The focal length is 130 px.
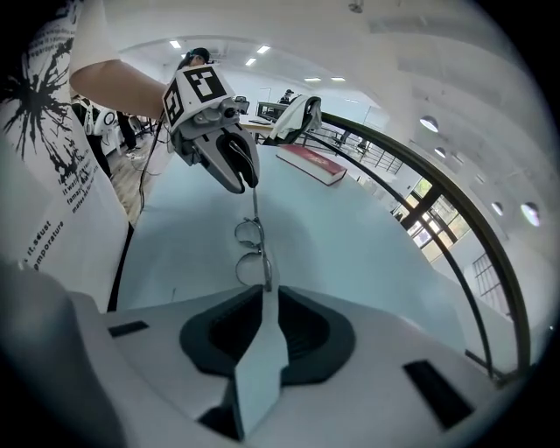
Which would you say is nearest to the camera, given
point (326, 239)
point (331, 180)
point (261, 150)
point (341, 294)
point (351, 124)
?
point (341, 294)

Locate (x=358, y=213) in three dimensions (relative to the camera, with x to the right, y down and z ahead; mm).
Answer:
(265, -32, 375)

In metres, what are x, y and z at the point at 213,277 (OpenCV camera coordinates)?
(-0.088, 0.078, 0.171)

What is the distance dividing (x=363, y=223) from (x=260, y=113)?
3.522 m

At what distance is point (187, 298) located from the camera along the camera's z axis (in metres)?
0.143

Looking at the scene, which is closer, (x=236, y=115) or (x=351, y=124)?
(x=236, y=115)

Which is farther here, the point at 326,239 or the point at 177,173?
the point at 177,173

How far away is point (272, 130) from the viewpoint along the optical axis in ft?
3.239

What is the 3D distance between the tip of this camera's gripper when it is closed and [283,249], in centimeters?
12.6

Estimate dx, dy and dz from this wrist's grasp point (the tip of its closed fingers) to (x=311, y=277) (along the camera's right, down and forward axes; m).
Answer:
(0.069, 0.037, 0.097)

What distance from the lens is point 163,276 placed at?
15.0cm

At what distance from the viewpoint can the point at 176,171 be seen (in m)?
0.331

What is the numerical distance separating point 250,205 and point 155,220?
0.661 feet

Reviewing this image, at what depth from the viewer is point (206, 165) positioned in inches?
6.79

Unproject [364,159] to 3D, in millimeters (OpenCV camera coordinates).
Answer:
(3152, -2225, 3842)

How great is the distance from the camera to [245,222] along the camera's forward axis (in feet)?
0.830

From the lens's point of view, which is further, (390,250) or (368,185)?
(368,185)

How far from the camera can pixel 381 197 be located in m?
4.054

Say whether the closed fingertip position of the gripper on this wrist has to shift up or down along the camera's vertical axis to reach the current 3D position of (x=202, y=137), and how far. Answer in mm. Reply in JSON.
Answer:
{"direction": "up", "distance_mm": 174}

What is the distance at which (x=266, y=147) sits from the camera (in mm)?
627

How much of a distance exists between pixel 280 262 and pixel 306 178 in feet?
1.154

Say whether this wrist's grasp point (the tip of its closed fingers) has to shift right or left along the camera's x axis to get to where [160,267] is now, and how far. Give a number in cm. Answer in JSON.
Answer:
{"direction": "left", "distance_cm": 16.5}

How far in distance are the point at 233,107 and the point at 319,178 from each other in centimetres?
38.3

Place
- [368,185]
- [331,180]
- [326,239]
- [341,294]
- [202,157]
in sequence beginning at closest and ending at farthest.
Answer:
1. [202,157]
2. [341,294]
3. [326,239]
4. [331,180]
5. [368,185]

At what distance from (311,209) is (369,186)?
17.294 feet

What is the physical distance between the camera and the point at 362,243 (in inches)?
11.25

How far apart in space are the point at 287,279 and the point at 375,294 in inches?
7.14
